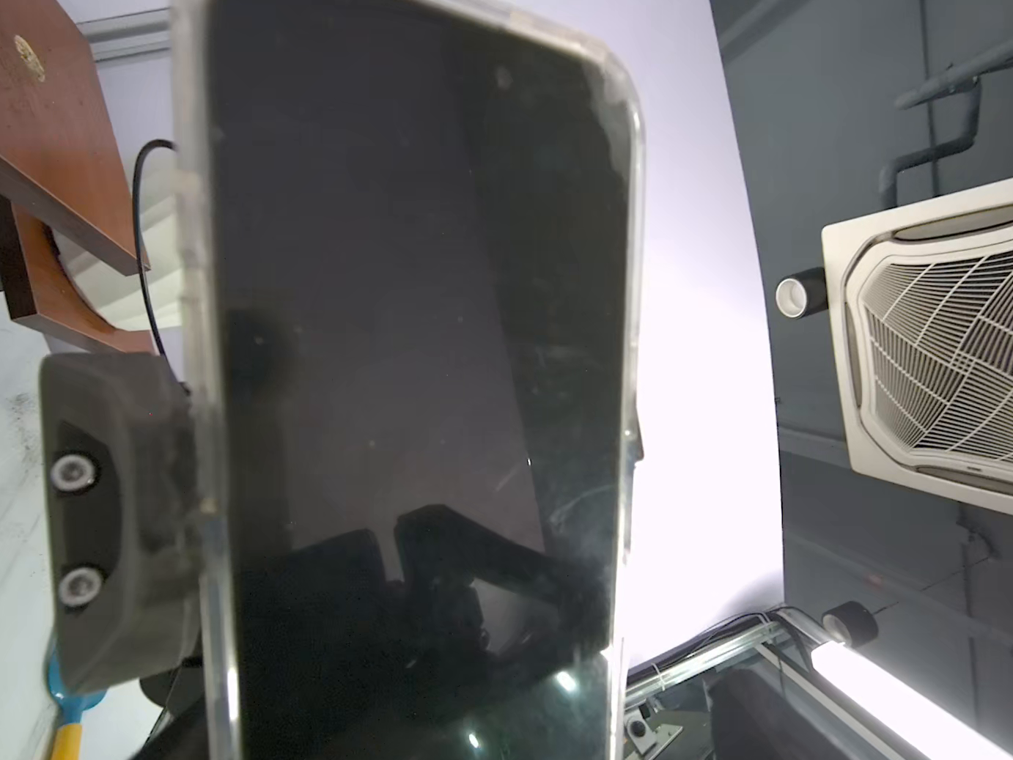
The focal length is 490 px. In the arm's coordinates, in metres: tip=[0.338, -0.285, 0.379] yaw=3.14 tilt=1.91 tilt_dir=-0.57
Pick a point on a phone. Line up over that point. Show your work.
Phone: pixel (415, 363)
Spot straight below the gripper: (499, 693)
Error right in the image ≈ -0.041 m
Error up in the image ≈ -0.046 m, ignoring height (the point only appears above the landing spot because of the viewpoint)
Image right, in the arm's axes = (cos(yaw), sin(yaw)) = (cos(3.14), sin(3.14)) = (-1.000, 0.002)
Image up, in the arm's axes = (-sin(yaw), cos(yaw)) = (-0.002, -1.000)
Move = error right × image right + error up × image up = -0.041 × (-1.000, 0.002) + (-0.046) × (-0.002, -1.000) = (0.041, 0.046) m
New position = tip + move = (0.338, -0.285) + (0.041, 0.046) = (0.379, -0.239) m
Length of the move = √(0.041² + 0.046²) = 0.062 m
Lined up before moving (within 0.02 m)? 0.062 ≥ 0.02, so no
